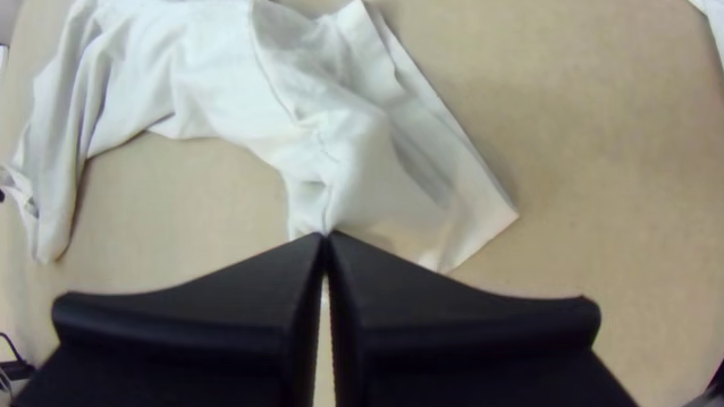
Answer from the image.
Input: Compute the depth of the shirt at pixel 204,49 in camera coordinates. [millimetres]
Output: 225
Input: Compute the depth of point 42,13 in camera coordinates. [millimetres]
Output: 416
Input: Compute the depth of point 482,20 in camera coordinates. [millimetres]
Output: 204
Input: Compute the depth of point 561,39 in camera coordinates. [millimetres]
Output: 188
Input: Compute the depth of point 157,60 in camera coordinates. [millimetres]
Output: 251
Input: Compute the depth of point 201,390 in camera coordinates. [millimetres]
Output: 38
